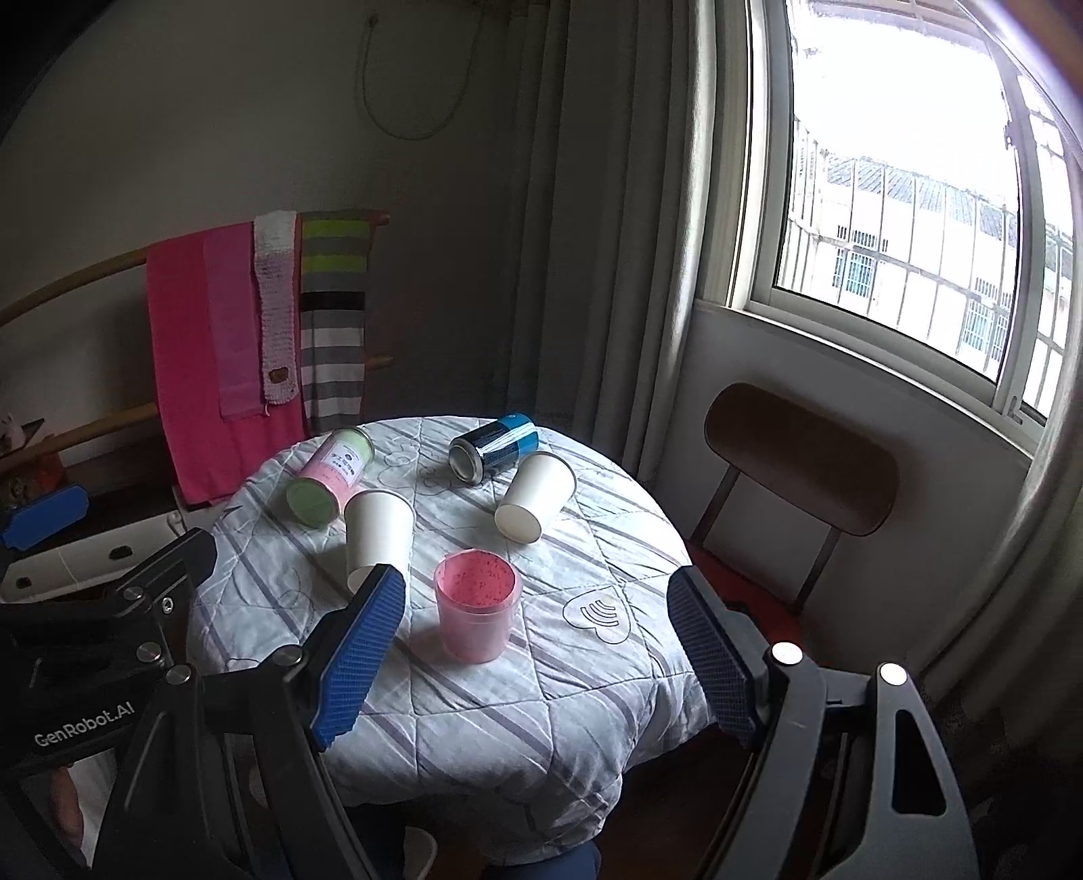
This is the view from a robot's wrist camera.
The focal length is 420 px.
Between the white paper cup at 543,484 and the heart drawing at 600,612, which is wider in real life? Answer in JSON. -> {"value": "white paper cup"}
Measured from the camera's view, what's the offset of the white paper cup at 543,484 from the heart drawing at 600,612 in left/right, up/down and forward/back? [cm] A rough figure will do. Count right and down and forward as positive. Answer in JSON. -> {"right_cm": -5, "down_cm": -11, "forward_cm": 8}
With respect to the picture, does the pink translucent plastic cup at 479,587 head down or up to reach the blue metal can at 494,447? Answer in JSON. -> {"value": "up"}
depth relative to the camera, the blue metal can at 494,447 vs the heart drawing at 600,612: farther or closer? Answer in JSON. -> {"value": "farther"}
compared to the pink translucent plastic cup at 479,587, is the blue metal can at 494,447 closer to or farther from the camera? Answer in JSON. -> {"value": "farther"}
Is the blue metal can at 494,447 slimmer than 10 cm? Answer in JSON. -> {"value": true}
